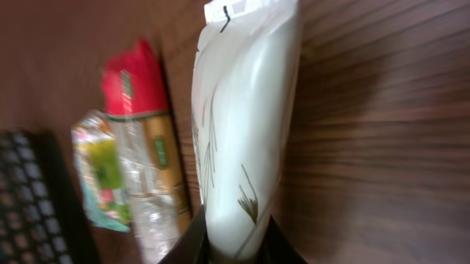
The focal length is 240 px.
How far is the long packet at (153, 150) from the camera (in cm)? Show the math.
Actual size ≈ 5.9 cm
Opposite edges: (118, 159), (176, 145)
Apparent size = √((176 - 118)² + (159 - 145)²) = 60 px
Depth = focal length · actual size / apparent size = 240 · 5.9 / 60 = 23.6 cm
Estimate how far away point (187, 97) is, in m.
0.23
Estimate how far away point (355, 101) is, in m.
0.14
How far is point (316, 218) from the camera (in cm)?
17.6
